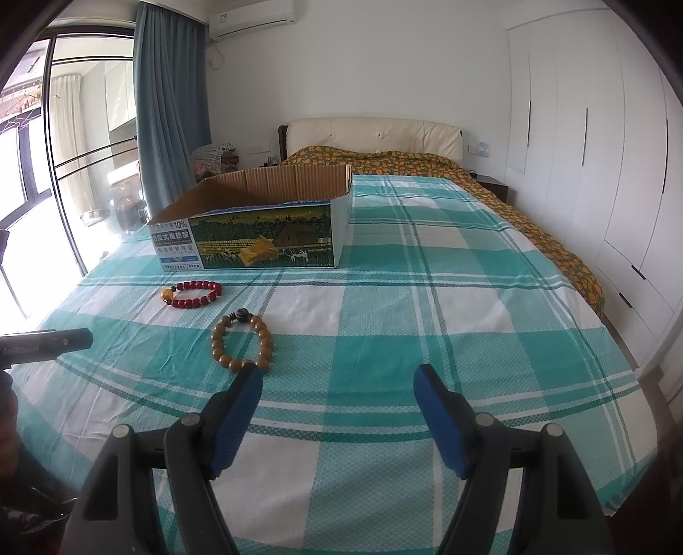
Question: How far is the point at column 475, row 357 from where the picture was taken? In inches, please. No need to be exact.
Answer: ~8 inches

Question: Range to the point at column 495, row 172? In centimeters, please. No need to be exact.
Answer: ~224 centimeters

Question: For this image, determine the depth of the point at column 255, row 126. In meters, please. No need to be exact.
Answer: ~2.13 meters

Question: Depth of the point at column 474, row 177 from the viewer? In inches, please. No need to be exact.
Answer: ~85 inches

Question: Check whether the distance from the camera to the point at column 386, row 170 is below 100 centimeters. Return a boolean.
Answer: False

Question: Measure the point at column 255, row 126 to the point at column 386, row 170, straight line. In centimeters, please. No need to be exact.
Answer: ~141 centimeters

